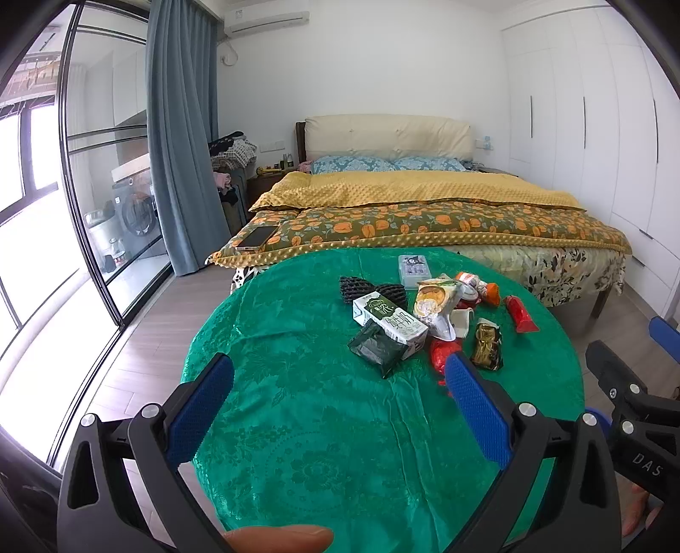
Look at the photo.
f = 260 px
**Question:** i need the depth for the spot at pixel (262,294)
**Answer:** about 51.3 centimeters

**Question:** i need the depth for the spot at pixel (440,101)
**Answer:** about 205.1 centimeters

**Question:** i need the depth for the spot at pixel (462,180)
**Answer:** about 115.7 centimeters

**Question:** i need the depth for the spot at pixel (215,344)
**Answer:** about 39.0 centimeters

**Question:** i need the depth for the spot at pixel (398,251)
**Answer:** about 64.4 centimeters

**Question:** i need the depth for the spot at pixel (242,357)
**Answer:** about 36.9 centimeters

